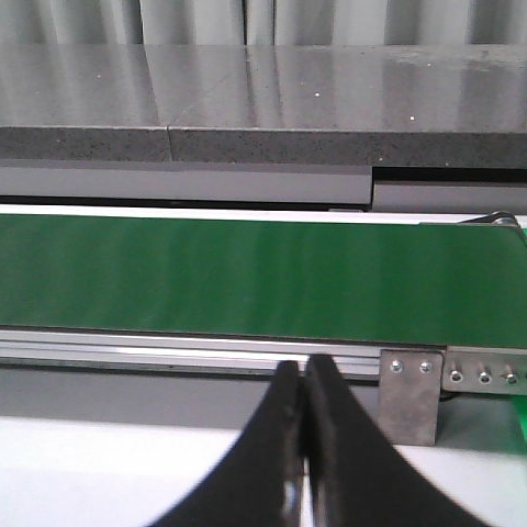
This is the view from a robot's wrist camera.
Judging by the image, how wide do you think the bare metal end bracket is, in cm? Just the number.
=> 3.3
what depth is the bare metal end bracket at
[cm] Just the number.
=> 30.0
